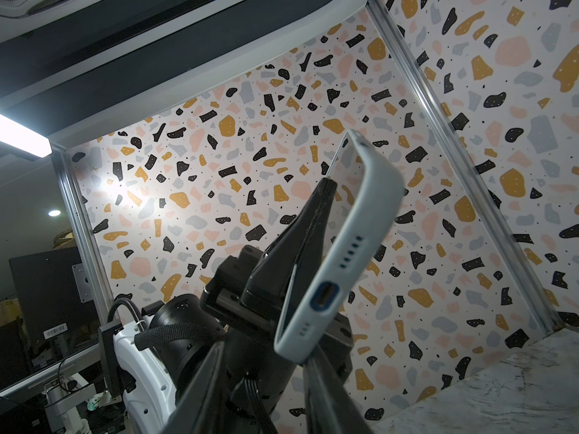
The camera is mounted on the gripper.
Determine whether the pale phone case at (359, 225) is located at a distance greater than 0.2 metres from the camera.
Nope.
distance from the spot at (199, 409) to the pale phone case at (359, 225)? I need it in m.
The segment joining the spot at (199, 409) and the pale phone case at (359, 225) has a length of 0.061 metres.
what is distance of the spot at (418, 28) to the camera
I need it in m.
From where the picture was taken, the spot at (418, 28) is about 0.683 metres away.
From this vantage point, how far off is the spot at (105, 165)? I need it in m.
The camera is separated from the spot at (105, 165) by 0.676 metres.
